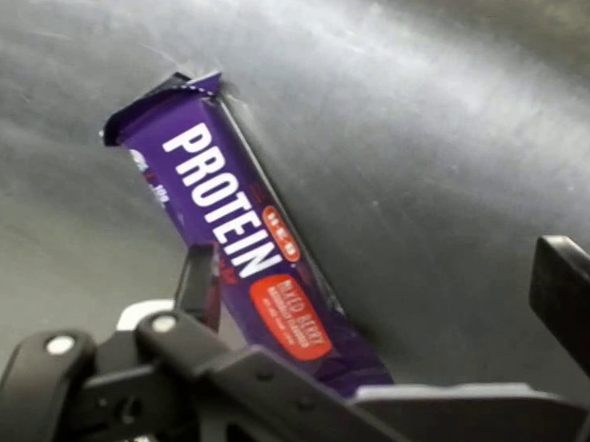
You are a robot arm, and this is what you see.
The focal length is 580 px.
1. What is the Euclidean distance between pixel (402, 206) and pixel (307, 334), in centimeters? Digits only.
5.9
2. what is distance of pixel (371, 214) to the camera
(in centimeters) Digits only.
22.3
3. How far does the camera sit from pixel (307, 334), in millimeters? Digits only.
218
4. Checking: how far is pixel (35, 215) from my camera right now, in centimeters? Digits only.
23.2
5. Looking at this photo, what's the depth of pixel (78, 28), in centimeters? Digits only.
20.8
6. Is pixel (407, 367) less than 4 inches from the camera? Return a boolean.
False
